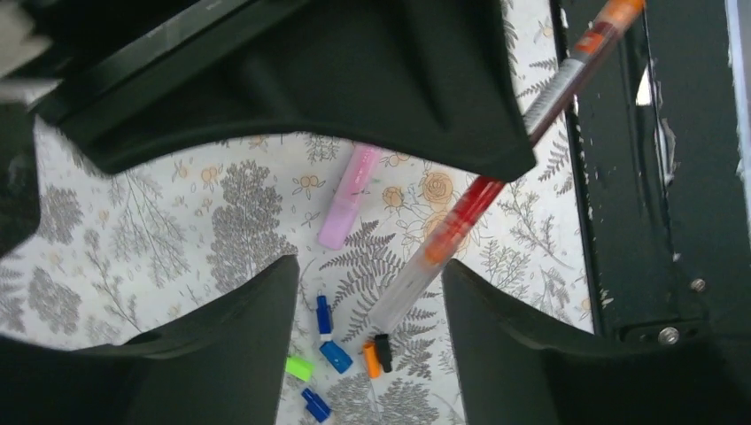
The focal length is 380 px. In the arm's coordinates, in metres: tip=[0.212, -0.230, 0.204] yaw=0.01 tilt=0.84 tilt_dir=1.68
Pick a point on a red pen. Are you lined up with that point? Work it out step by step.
Red pen: at (460, 212)
Spot straight below the gripper: (399, 230)
Gap right in the image ≈ 0.033 m
Gap up in the image ≈ 0.021 m
Image right, in the arm's axes = (cos(yaw), sin(yaw)) = (cos(0.01), sin(0.01)) = (1.000, 0.010)
Image up, in the arm's axes = (-sin(yaw), cos(yaw)) = (-0.010, 1.000)
Move = gap right * image right + gap up * image up = 0.033 * (1.000, 0.010) + 0.021 * (-0.010, 1.000) = (0.033, 0.021) m
Target = tip + move = (0.212, -0.230) + (0.033, 0.021) = (0.245, -0.209) m
Distance to move = sqrt(0.033^2 + 0.021^2) = 0.039 m
Lined up (within 0.02 m)? 0.039 >= 0.02, so no
